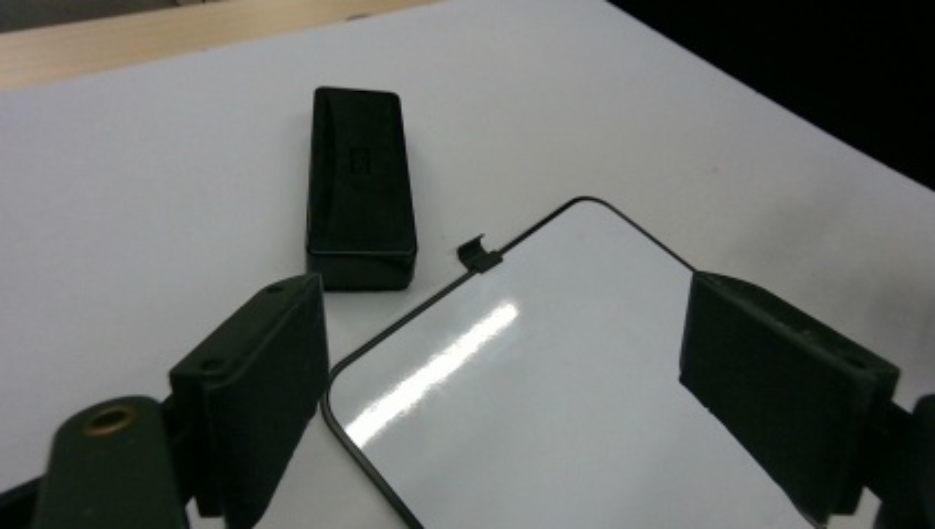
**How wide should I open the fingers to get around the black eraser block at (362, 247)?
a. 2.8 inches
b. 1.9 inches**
b

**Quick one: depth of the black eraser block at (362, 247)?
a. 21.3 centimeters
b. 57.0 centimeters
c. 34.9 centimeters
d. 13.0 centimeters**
a

